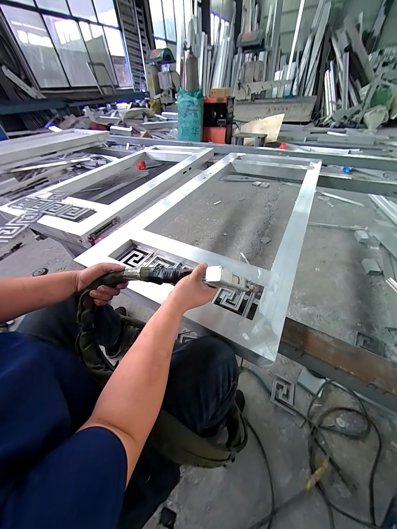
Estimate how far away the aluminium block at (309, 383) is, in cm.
74.7
